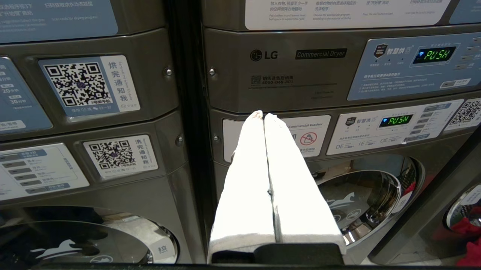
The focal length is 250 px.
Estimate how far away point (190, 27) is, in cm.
35.0
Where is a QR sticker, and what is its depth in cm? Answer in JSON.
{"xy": [122, 156], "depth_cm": 41.7}
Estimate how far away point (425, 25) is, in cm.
35.2
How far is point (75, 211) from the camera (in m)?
0.49
